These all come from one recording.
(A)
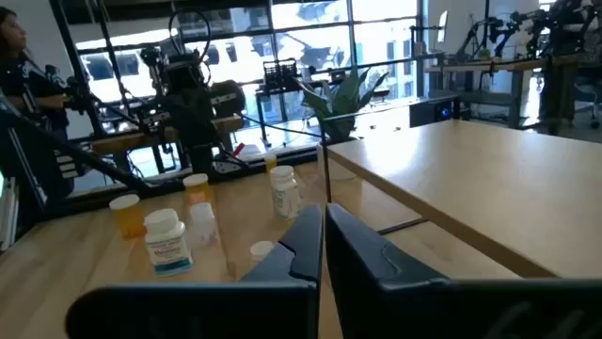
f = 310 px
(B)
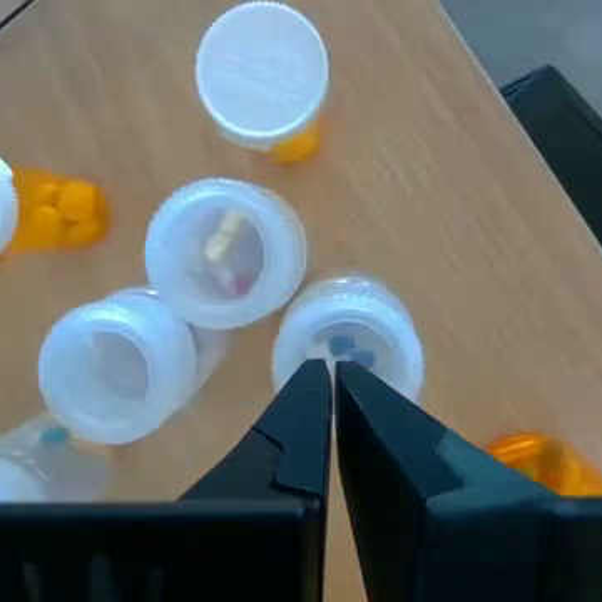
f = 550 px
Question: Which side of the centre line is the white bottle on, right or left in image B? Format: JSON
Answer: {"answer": "left"}

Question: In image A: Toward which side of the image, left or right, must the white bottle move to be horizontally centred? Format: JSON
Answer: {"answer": "right"}

